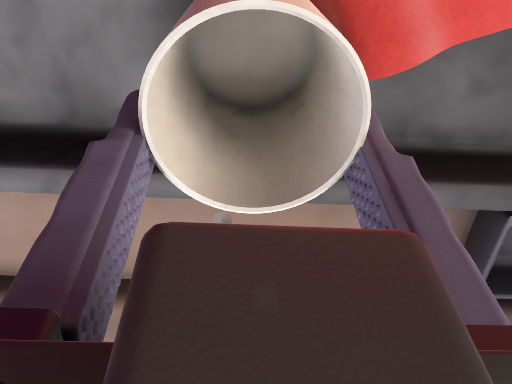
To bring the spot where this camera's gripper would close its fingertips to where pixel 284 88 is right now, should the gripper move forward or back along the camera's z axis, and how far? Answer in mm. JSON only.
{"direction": "forward", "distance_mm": 26}

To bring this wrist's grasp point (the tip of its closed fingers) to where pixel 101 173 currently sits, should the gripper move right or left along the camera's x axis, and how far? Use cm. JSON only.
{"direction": "left", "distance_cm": 3.5}

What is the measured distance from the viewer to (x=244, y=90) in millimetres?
192

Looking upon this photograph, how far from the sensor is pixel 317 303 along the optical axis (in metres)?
0.04

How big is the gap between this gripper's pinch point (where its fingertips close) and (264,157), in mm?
15

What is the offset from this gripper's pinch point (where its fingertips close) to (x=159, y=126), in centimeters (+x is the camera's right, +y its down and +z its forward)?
(-2.7, 0.7, -2.5)

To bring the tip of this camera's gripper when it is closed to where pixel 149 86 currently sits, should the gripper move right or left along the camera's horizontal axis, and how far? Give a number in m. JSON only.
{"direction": "left", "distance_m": 0.026}

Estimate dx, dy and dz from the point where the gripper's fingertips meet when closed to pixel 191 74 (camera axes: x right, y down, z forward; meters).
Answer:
(-0.023, -0.019, 0.018)

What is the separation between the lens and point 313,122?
0.17 m

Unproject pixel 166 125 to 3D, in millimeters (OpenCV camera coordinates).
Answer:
(-28, -21, 147)

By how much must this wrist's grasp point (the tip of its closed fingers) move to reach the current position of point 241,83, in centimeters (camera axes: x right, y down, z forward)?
(-0.4, -1.7, 2.4)

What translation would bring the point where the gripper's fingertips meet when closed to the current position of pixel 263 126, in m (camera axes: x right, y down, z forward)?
(0.005, 0.001, 0.018)

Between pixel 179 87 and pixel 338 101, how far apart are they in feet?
0.18

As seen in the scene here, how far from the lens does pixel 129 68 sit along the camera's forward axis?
196mm

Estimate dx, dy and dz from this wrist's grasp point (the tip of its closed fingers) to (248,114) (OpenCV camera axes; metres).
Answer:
(-0.001, -0.005, 0.026)

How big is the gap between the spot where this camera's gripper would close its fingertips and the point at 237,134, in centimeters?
1.5

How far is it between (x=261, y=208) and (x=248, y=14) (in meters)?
0.08

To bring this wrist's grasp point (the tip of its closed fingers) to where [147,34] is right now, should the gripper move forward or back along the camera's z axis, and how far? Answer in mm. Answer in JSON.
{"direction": "forward", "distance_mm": 22}

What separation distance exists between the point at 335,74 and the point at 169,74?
0.179 ft

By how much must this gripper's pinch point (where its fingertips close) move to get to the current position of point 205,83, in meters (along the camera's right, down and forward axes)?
(-0.018, -0.017, 0.024)
